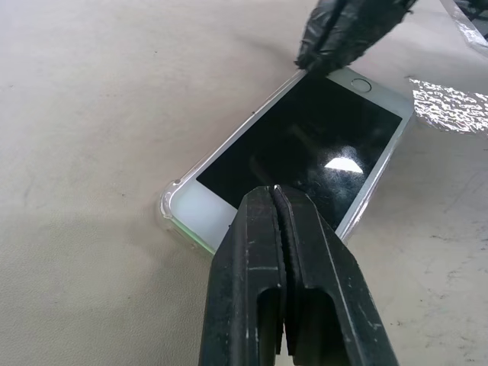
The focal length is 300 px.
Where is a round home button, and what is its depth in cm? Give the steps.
Location: (360, 84)
Edge pixels: (350, 81), (371, 88)
Apparent size = sqrt((371 - 350)^2 + (88 - 81)^2) = 22 px
True size: about 1.2 cm
Distance = focal length * true size / apparent size = 300 * 1.2 / 22 = 16.4 cm
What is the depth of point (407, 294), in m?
0.099
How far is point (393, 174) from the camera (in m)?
0.130
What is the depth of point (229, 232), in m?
0.079
